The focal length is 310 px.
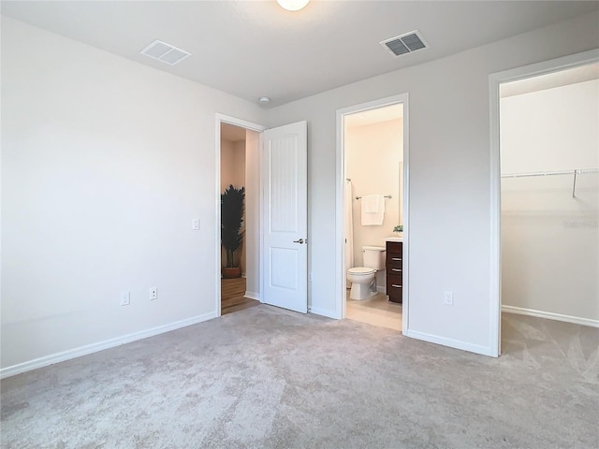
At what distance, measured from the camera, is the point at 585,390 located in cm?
205

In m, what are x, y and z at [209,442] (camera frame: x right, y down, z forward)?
(-0.46, 1.11, 1.59)

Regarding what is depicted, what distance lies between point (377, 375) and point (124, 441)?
5.28ft

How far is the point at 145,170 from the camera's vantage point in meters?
3.05

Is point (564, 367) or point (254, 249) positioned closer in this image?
point (564, 367)

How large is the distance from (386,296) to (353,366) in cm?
239

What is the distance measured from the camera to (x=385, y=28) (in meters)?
2.39

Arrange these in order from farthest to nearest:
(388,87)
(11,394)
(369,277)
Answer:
(369,277) → (388,87) → (11,394)

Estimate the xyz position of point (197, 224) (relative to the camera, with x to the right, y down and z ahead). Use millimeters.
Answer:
(-1152, -5, 3498)

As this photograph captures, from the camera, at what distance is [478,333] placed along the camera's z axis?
268cm

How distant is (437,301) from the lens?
291cm

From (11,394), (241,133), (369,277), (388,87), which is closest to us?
(11,394)

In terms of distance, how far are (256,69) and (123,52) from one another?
47.1 inches

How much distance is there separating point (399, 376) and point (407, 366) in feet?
0.67

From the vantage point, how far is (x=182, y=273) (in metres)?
3.36

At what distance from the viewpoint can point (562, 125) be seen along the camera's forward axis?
351 cm

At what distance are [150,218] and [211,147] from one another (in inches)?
42.9

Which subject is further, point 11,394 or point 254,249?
point 254,249

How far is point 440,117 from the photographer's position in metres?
2.88

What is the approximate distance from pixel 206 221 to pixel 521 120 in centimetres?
396

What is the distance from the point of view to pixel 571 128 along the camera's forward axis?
11.4ft

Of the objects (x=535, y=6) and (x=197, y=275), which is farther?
(x=197, y=275)

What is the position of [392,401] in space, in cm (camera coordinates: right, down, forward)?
(58, 110, 194)
